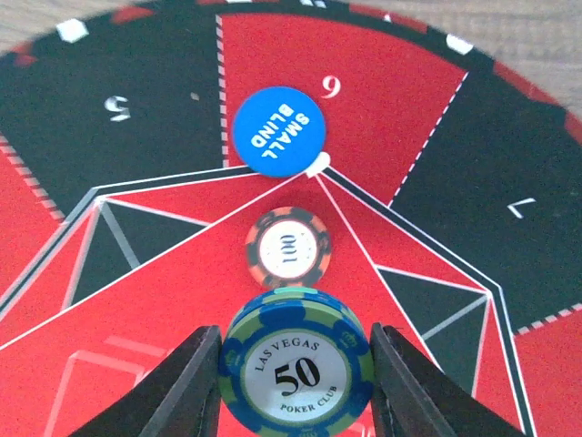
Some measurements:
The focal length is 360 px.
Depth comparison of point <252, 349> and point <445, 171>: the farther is point <445, 171>.
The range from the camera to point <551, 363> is 17.3 centimetres.
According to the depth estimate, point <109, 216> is 18.3 centimetres from the camera.
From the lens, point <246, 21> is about 19.8 centimetres away.
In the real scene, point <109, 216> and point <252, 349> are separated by 13.2 centimetres, point to point.
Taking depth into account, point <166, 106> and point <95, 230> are 7.6 centimetres apart.
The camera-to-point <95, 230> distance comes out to 18.2 centimetres.
